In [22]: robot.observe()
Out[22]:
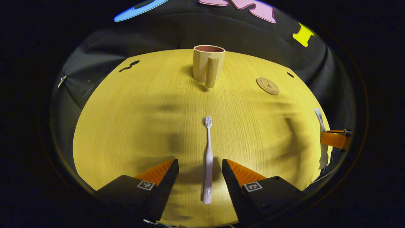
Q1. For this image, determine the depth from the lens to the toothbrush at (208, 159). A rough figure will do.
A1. approx. 0.15m

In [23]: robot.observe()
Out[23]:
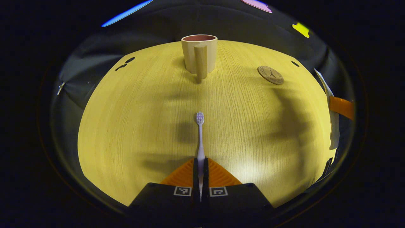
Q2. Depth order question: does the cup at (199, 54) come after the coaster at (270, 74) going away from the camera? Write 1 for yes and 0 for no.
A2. 0

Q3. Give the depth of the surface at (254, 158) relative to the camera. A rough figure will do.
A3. approx. 0.14m

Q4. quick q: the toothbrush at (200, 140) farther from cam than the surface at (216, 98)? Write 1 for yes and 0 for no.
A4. 0

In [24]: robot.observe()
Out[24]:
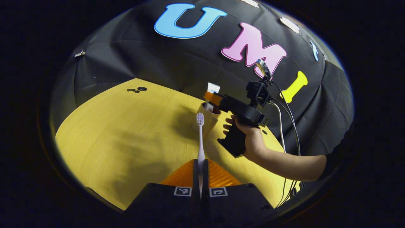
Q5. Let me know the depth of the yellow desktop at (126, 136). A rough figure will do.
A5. approx. 0.21m

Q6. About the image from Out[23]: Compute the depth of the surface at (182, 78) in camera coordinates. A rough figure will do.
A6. approx. 0.22m

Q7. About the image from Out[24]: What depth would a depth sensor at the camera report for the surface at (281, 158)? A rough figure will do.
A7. approx. 0.15m

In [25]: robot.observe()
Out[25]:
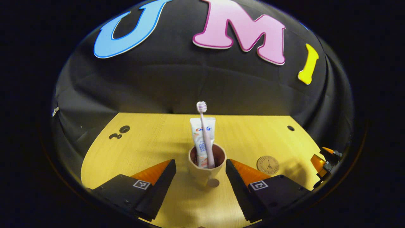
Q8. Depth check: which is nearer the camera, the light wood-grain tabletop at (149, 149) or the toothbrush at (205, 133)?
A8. the toothbrush

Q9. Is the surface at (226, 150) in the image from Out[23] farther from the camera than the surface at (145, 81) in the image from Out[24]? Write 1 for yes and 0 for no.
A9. 0

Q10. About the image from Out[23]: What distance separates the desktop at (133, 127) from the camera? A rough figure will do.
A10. approx. 0.17m

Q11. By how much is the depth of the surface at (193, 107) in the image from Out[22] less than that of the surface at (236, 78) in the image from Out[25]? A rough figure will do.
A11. 0.10m

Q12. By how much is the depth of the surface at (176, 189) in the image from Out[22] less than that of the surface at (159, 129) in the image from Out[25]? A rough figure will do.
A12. 0.24m

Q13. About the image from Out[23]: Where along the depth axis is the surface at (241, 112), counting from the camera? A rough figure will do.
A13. approx. 0.18m

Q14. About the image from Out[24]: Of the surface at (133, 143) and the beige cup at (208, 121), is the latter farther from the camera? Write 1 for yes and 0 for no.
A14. 1

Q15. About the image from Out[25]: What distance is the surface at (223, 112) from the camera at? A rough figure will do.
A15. approx. 0.44m

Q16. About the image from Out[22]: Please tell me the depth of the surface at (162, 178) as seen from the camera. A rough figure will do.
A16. approx. 0.08m

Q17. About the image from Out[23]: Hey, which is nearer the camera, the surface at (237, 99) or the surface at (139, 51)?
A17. the surface at (237, 99)

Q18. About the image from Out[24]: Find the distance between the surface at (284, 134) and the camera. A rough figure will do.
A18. approx. 0.74m

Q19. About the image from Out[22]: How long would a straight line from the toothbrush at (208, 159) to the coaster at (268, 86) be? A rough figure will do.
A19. approx. 0.32m

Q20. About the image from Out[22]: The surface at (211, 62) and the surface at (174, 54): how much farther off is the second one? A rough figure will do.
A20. approx. 0.20m

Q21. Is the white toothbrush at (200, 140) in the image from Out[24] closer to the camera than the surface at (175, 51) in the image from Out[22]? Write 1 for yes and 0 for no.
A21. 1

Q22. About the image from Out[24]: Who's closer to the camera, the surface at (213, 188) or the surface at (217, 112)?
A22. the surface at (213, 188)

